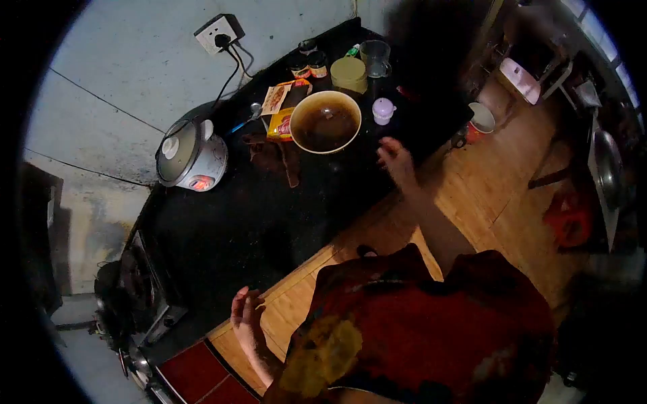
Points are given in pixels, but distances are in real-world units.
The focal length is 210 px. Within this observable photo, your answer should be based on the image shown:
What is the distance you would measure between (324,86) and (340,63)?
0.664 ft

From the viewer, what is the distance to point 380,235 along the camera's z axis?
1.19 meters

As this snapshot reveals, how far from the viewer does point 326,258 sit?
4.173ft

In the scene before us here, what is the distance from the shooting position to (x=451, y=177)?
51.47 inches

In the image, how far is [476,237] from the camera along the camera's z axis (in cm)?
115.9

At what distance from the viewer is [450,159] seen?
1.31m

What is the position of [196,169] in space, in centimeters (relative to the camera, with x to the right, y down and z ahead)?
(-36.0, -8.0, 44.3)

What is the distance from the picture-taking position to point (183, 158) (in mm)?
408

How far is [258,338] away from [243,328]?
0.04m

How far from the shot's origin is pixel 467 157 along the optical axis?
49.41 inches

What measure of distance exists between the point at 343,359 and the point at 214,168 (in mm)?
546

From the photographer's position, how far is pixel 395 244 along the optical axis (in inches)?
48.04

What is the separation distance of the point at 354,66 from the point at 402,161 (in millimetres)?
295

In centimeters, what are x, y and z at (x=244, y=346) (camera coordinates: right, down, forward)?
(-17.1, 27.1, 28.5)

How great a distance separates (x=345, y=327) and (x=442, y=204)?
49.98 inches

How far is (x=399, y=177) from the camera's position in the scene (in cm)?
42.2

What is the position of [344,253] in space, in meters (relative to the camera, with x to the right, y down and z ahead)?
(0.043, 0.318, 1.207)
